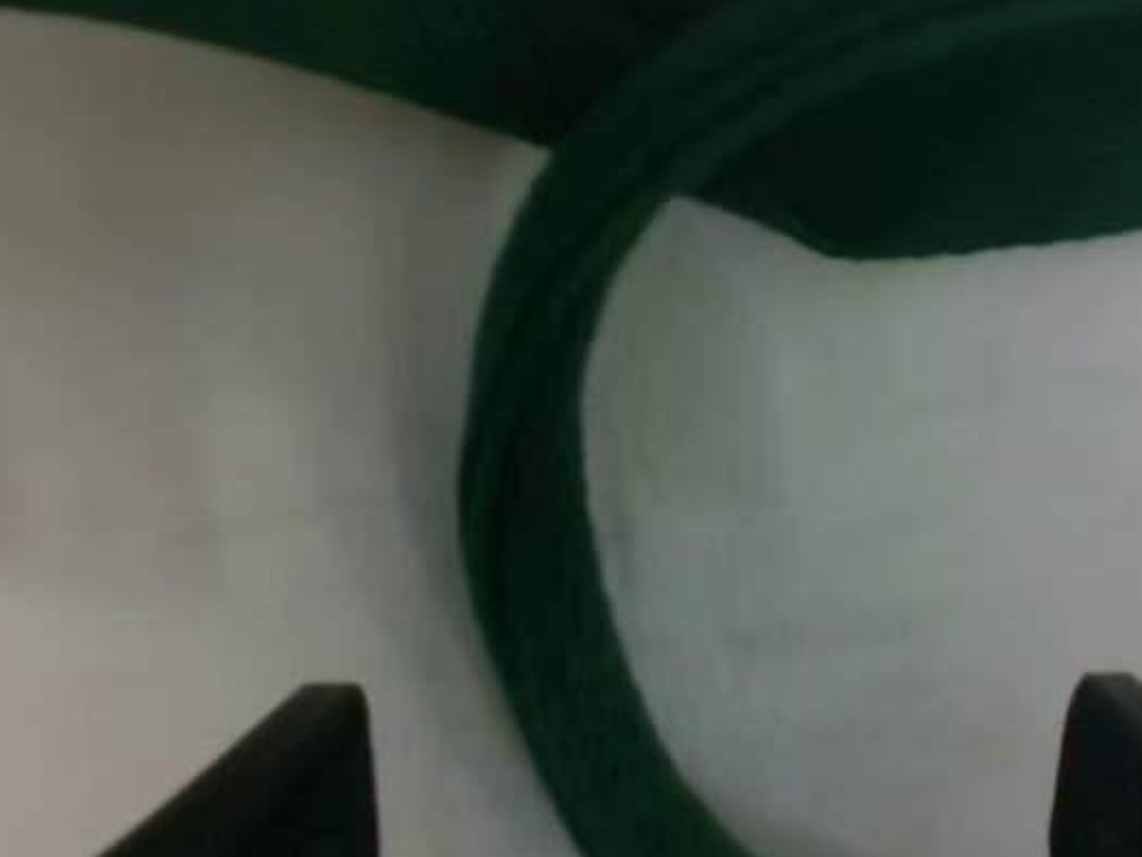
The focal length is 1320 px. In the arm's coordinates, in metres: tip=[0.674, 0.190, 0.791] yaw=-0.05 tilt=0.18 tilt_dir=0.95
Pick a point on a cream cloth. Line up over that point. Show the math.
Cream cloth: pixel (908, 510)
Going straight down, the gripper lands at: (671, 597)
Error right in the picture ≈ 0.030 m
Error up in the picture ≈ 0.012 m
Picture right, in the arm's axes = (cos(yaw), sin(yaw)) = (cos(-0.05), sin(-0.05)) = (0.999, -0.050)
Picture up, in the arm's axes = (-sin(yaw), cos(yaw)) = (0.050, 0.999)
Move = error right × picture right + error up × picture up = 0.030 × (0.999, -0.050) + 0.012 × (0.050, 0.999) = (0.031, 0.010) m
Goal = tip + move = (0.674, 0.190) + (0.031, 0.010) = (0.705, 0.200) m
Length of the move = √(0.031² + 0.010²) = 0.033 m
Already lined up (within 0.02 m)? 0.033 ≥ 0.02, so no
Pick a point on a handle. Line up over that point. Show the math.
Handle: pixel (527, 553)
Going straight down, the gripper lands at: (671, 597)
Error right in the picture ≈ -0.017 m
Error up in the picture ≈ 0.007 m
Picture right, in the arm's axes = (cos(yaw), sin(yaw)) = (cos(-0.05), sin(-0.05)) = (0.999, -0.050)
Picture up, in the arm's axes = (-sin(yaw), cos(yaw)) = (0.050, 0.999)
Move = error right × picture right + error up × picture up = -0.017 × (0.999, -0.050) + 0.007 × (0.050, 0.999) = (-0.017, 0.008) m
Goal = tip + move = (0.674, 0.190) + (-0.017, 0.008) = (0.657, 0.198) m
Length of the move = √((-0.017)² + 0.008²) = 0.019 m
Already lined up (within 0.02 m)? 0.019 < 0.02, so yes
